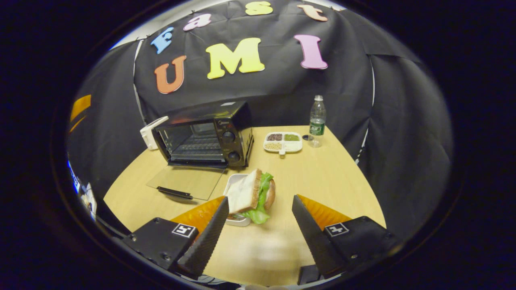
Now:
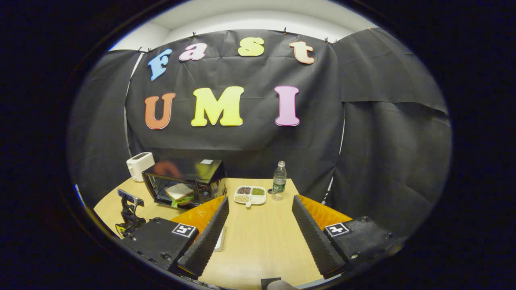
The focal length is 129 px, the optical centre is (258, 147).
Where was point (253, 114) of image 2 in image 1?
[275, 59]
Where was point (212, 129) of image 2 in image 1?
[231, 78]
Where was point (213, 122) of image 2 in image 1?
[231, 71]
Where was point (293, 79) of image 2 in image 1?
[310, 31]
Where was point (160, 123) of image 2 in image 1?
[174, 85]
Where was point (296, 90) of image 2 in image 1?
[317, 38]
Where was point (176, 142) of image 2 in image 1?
[193, 99]
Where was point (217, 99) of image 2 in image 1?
[232, 50]
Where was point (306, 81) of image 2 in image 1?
[324, 33]
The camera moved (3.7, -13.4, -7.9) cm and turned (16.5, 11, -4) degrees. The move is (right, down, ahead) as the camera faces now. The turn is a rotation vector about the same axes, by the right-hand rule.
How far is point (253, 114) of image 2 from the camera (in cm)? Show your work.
Same point in image 1: (275, 59)
Lens distortion: too large to triangulate
Estimated depth ≈ 74.6 cm
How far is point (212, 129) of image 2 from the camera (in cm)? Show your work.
Same point in image 1: (231, 78)
Lens distortion: too large to triangulate
Estimated depth ≈ 75.0 cm
